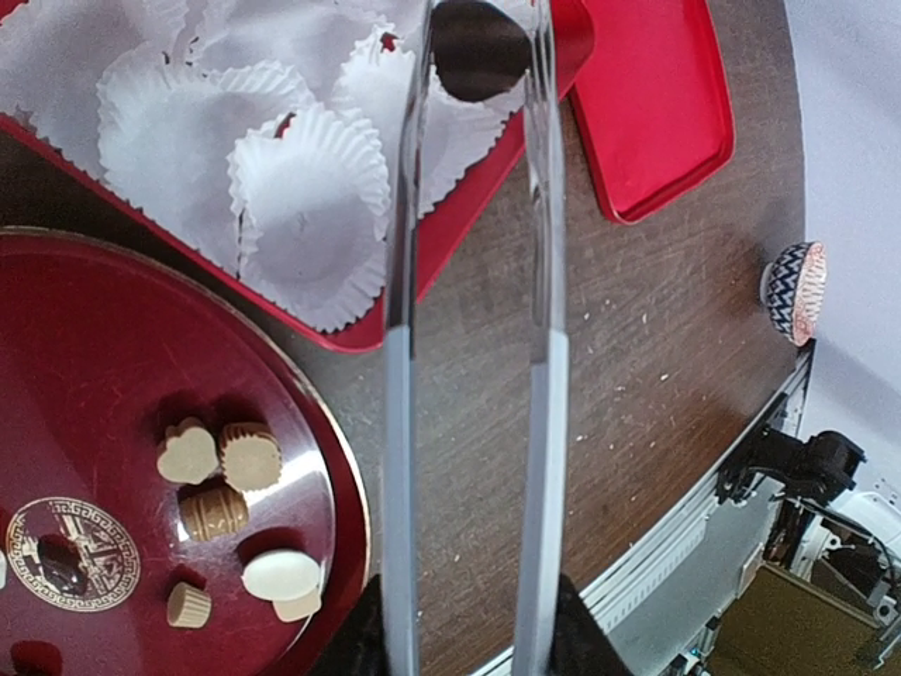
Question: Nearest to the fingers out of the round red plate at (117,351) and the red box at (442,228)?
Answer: The red box

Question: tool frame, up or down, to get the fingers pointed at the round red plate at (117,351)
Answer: Up

